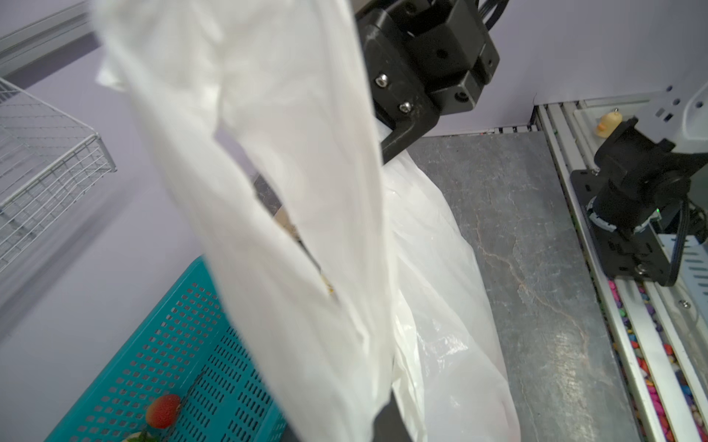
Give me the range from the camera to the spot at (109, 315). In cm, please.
Close to 42.7 cm.
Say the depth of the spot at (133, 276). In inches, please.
The camera is 18.1 in from the spot at (133, 276).
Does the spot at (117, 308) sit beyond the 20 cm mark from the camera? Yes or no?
yes
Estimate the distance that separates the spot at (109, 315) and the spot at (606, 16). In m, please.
Best guess: 1.020 m.
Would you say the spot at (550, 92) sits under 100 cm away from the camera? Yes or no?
yes
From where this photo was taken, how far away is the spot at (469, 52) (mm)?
121 mm from the camera.
